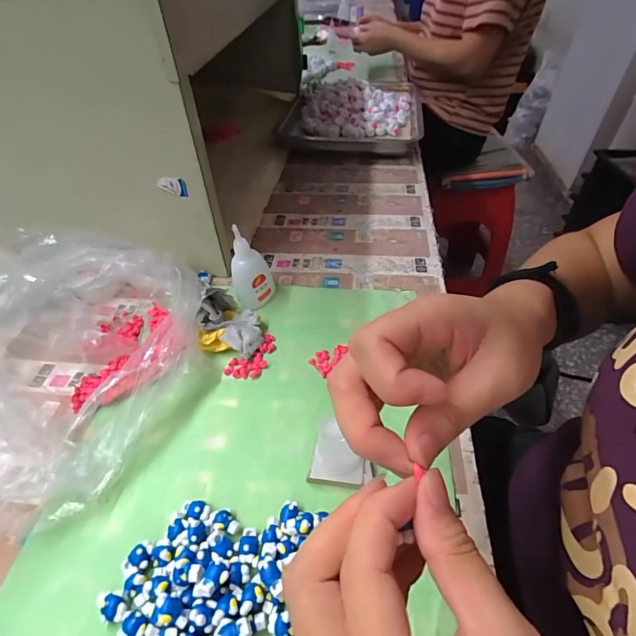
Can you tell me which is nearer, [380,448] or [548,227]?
[380,448]

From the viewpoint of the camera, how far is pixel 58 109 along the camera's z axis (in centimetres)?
35.5

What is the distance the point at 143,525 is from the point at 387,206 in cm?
46.9

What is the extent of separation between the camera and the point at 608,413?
0.674ft

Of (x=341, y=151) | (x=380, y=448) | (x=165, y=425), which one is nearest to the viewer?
(x=380, y=448)

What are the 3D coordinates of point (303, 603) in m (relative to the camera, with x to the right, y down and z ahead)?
(-0.005, 0.096, 0.130)

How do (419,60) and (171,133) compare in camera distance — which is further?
(419,60)

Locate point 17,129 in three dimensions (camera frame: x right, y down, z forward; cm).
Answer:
(-28.5, -17.8, 36.7)

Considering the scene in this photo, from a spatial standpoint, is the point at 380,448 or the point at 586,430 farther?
the point at 586,430

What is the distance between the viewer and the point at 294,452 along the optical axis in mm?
313

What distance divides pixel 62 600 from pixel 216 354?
0.691 feet

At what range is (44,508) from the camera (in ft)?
0.918

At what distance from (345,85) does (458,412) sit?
2.291 ft

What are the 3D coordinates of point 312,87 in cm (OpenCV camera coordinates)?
(-1.1, -43.2, 73.1)

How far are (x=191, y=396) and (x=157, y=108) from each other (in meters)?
0.259

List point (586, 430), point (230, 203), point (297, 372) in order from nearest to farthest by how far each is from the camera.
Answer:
point (586, 430)
point (297, 372)
point (230, 203)

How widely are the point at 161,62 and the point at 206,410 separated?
0.968 ft

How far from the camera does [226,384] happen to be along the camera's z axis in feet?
1.200

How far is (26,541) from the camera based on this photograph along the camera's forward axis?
10.63 inches

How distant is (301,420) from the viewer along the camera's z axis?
0.334m

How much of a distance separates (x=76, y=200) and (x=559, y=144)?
1652 mm

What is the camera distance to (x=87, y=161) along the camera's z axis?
0.385 meters

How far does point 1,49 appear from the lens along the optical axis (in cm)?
32.4
